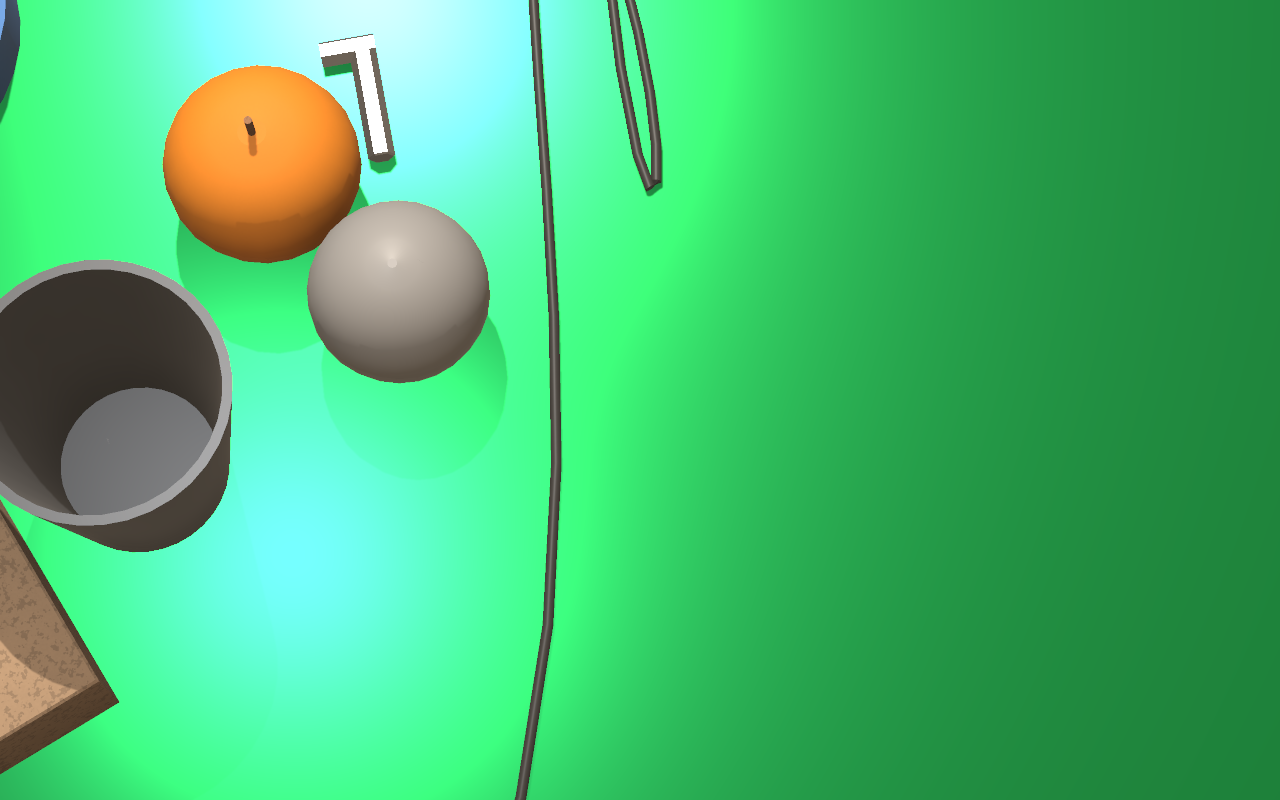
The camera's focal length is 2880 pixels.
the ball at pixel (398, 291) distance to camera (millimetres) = 869
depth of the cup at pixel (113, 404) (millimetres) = 912
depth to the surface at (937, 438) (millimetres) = 916
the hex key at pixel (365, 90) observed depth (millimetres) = 937
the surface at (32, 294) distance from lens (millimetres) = 837
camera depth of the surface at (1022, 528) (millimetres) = 908
